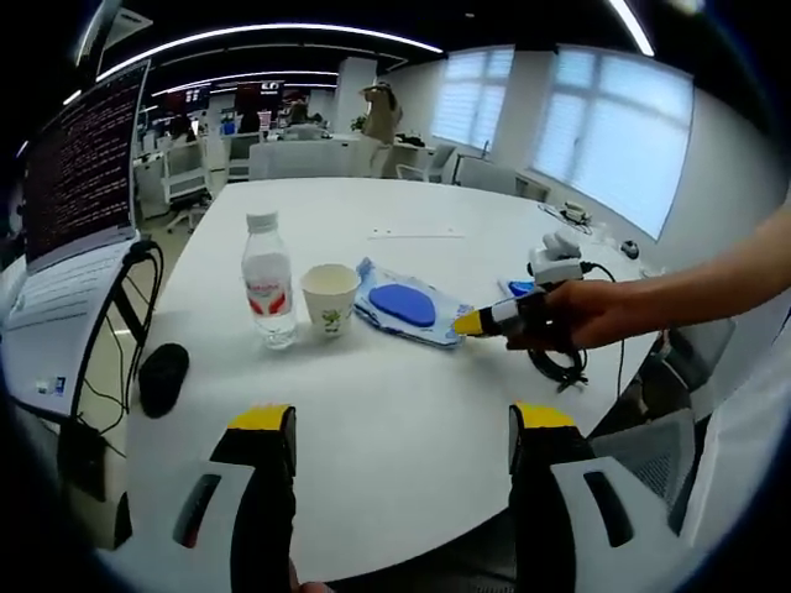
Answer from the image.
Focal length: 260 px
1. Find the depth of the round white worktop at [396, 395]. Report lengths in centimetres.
approximately 28.6 centimetres
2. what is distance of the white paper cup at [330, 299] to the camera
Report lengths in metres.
approximately 0.288 metres
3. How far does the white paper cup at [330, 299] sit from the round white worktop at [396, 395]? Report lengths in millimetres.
approximately 134 millimetres
